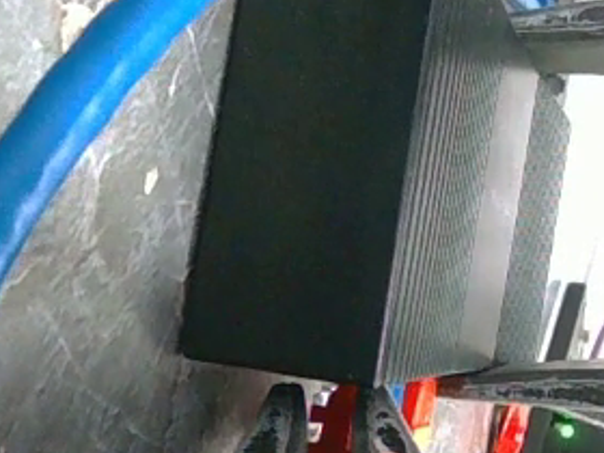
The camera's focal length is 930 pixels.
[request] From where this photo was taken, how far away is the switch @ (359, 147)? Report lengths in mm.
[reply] Approximately 121 mm.
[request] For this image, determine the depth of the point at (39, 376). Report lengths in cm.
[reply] About 10.2 cm.
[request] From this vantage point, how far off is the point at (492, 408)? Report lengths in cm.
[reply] About 36.3 cm from the camera.
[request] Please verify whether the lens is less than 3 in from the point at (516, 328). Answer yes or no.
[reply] no
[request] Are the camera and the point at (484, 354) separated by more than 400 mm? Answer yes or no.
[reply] no
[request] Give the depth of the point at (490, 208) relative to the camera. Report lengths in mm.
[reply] Close to 168 mm.
